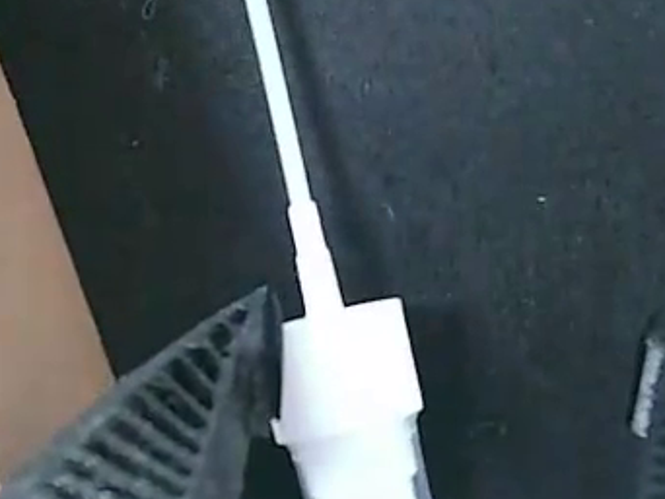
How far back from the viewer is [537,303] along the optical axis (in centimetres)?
14.9

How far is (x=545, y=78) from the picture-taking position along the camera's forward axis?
149mm

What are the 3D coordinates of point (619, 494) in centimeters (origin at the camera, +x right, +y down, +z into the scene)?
(4.7, 4.0, 14.7)

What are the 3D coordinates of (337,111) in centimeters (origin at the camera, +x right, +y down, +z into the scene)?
(0.1, -2.4, 15.4)

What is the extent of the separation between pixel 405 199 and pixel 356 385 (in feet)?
0.115

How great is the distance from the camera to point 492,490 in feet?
0.492

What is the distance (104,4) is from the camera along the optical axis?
0.158 m

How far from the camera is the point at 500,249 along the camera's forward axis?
15.0 cm

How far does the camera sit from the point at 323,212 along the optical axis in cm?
15.4

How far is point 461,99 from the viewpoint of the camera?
0.496 feet

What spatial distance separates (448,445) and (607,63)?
0.070 metres

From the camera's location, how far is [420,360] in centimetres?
15.2

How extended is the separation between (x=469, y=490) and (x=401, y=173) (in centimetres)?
5.5

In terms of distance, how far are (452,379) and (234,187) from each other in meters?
0.050

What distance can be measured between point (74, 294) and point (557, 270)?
0.082 metres

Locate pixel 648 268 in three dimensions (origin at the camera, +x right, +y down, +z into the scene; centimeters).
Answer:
(5.3, 0.3, 14.7)

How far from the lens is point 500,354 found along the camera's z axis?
5.91 inches
